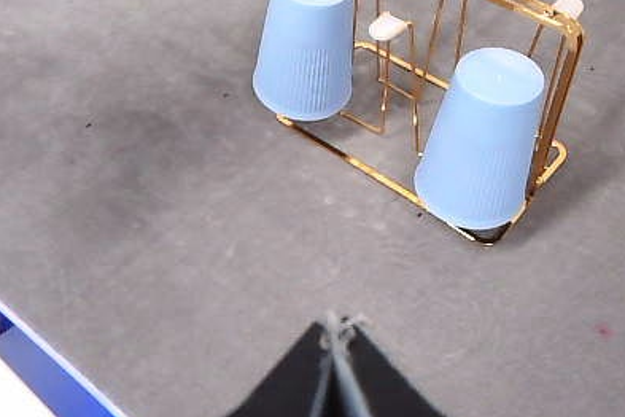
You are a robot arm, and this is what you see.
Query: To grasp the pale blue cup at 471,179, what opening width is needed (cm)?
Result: roughly 6.6cm
